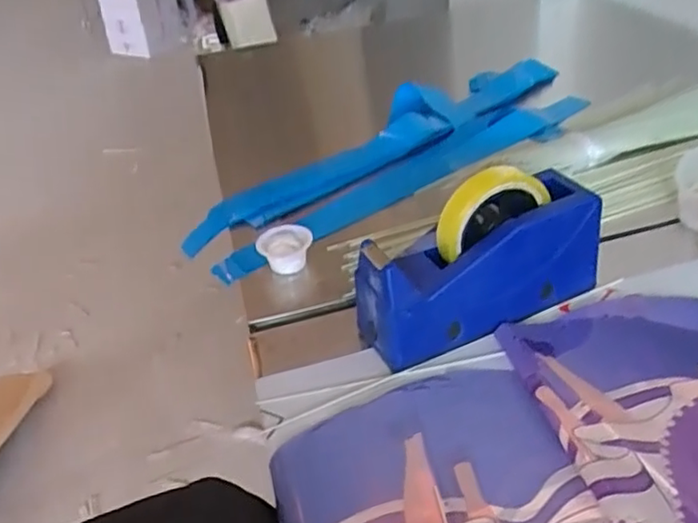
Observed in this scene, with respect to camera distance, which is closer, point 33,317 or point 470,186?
point 470,186

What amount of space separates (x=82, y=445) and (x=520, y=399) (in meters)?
0.892

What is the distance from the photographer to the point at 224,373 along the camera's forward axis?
3.800ft

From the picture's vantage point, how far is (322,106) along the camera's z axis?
1471 millimetres

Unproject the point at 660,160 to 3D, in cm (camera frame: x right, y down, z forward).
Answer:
(34.1, -11.1, 70.3)

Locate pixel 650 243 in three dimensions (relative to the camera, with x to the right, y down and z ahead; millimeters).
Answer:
(295, -18, 630)

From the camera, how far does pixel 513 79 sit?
34.96 inches

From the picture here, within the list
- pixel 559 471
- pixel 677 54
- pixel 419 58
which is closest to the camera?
pixel 559 471

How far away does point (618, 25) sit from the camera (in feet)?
4.310

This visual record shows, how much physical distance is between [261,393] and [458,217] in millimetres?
210

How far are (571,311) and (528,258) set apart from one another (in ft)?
0.256

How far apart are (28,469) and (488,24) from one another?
1.276 meters

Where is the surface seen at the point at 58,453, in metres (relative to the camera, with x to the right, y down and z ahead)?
(-0.497, 0.327, 1.100)

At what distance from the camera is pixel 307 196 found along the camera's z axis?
0.721 meters

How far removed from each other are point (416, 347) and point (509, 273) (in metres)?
0.095

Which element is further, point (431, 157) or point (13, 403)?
point (13, 403)

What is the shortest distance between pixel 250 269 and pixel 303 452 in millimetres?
227

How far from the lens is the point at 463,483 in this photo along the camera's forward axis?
1.390ft

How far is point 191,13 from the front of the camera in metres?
2.516

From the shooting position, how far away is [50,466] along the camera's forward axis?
1.082 m

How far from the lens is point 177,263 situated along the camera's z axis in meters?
1.434

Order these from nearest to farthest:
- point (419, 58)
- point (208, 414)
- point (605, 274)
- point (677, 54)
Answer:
point (605, 274)
point (208, 414)
point (677, 54)
point (419, 58)

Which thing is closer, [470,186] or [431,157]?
[470,186]
